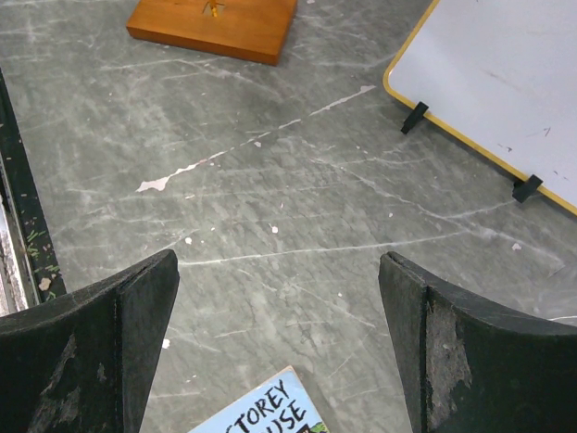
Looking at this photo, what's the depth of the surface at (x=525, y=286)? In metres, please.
0.379 m
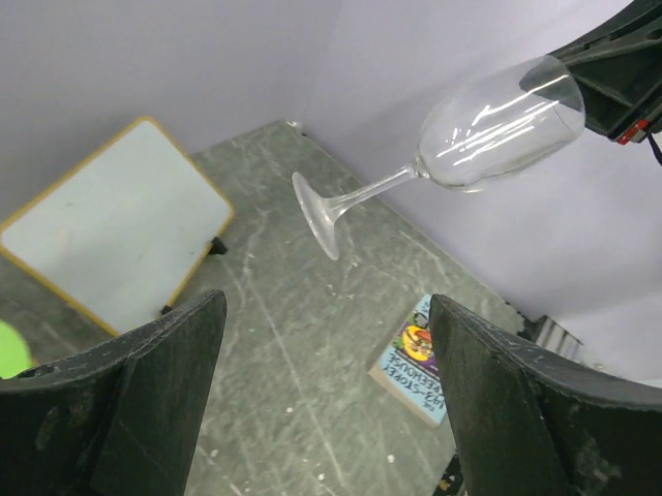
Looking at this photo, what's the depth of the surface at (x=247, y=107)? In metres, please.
0.832 m
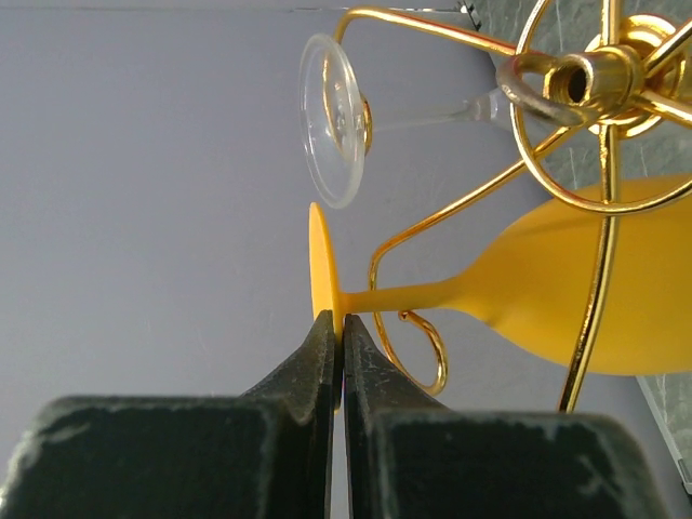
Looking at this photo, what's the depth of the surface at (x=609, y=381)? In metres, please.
0.462 m
